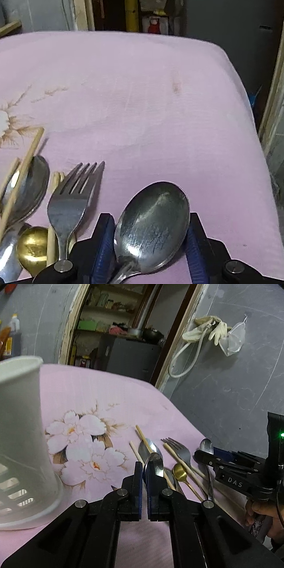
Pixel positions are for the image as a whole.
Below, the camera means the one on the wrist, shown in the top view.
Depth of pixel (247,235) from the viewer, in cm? 12.3
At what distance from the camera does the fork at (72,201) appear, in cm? 13.7
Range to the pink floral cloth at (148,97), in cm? 23.7
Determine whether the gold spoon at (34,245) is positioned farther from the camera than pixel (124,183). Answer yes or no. no
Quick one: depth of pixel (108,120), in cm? 21.6
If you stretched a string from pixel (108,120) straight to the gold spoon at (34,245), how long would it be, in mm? 128
